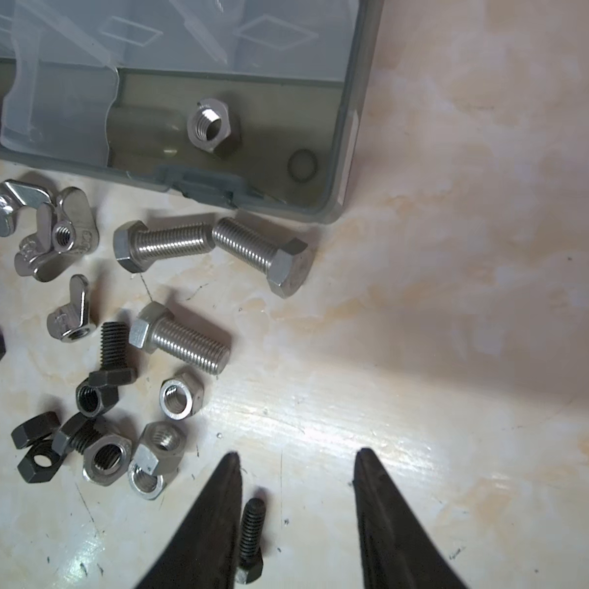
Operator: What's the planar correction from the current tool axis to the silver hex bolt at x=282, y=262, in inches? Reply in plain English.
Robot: The sideways and vertical offset from the gripper's axis to the silver hex bolt at x=282, y=262 is 0.4 inches to the left and 1.2 inches up.
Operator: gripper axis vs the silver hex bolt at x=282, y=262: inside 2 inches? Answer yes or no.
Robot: Yes.
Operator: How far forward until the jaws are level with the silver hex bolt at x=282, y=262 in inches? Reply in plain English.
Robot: The silver hex bolt at x=282, y=262 lies ahead of the gripper tips, along the gripper axis, by 3.0 inches.
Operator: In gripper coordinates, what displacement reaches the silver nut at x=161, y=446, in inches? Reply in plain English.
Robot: Measured from the fingertips in the end effector's frame, the silver nut at x=161, y=446 lies 3.2 inches to the left, 2.9 inches down and 2.7 inches forward.
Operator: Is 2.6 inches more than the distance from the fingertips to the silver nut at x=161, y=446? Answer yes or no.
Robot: No.
